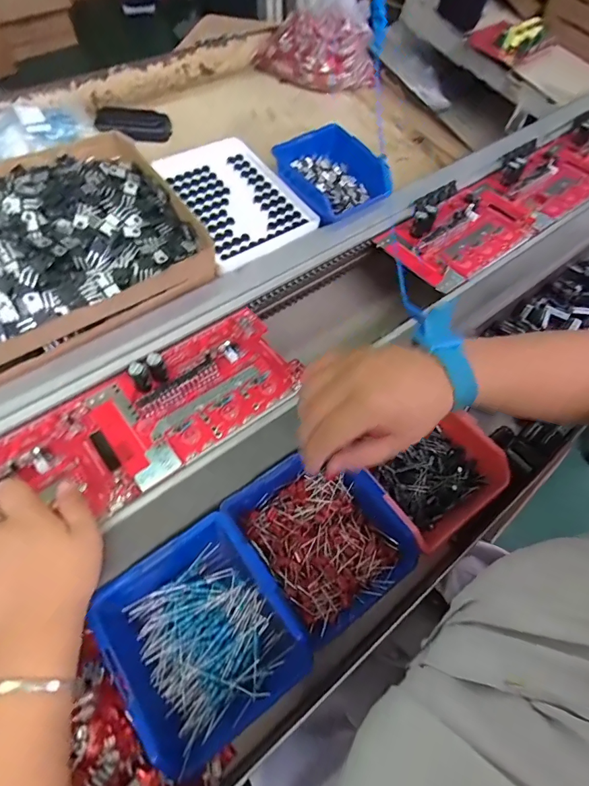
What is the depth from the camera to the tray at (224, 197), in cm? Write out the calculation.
Opposite edges: (203, 145), (271, 252)
True span parallel to the image plane ≈ 16.7 cm
Apparent span = √((271 − 203)² + (252 − 145)²) = 127 px
Focal length ≈ 420 px
Distance from the camera = focal length × true span / apparent span = 420 × 16.7 / 127 = 55.2 cm
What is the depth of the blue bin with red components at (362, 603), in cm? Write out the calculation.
Opposite edges: (274, 466), (371, 607)
True span parallel to the image plane ≈ 14.5 cm
Apparent span = √((371 − 274)² + (607 − 466)²) = 171 px
Distance from the camera = focal length × true span / apparent span = 420 × 14.5 / 171 = 35.6 cm
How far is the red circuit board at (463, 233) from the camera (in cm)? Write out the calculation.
Opposite edges: (374, 242), (534, 222)
True span parallel to the image plane ≈ 21.5 cm
Apparent span = √((534 − 374)² + (242 − 222)²) = 161 px
Distance from the camera = focal length × true span / apparent span = 420 × 21.5 / 161 = 56.1 cm
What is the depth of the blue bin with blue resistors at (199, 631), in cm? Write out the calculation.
Opposite edges: (137, 562), (250, 725)
True span parallel to the image plane ≈ 14.8 cm
Apparent span = √((250 − 137)² + (725 − 562)²) = 198 px
Distance from the camera = focal length × true span / apparent span = 420 × 14.8 / 198 = 31.4 cm
